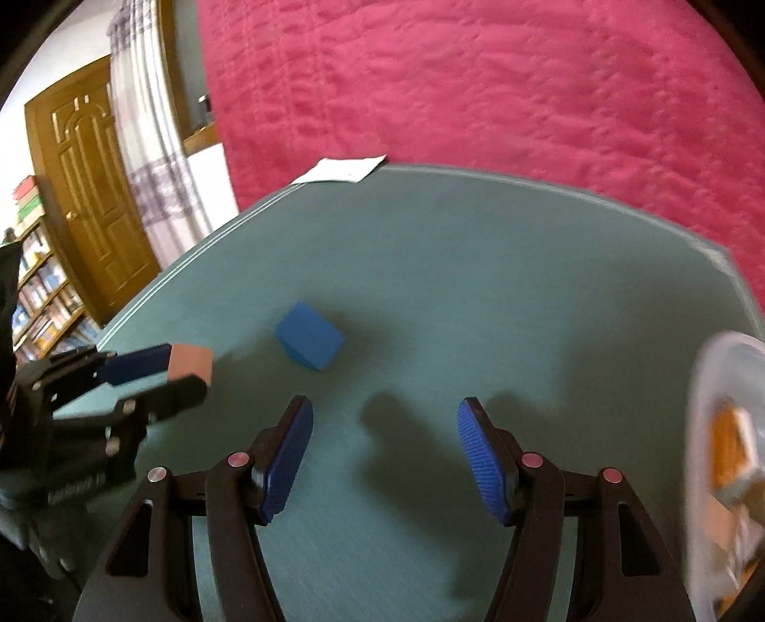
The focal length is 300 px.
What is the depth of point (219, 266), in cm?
29.7
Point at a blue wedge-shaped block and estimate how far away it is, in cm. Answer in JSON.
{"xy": [309, 339], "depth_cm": 17.5}
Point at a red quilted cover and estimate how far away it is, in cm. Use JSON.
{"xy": [548, 104], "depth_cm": 28.4}
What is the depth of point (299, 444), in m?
0.10
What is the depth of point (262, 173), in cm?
65.3
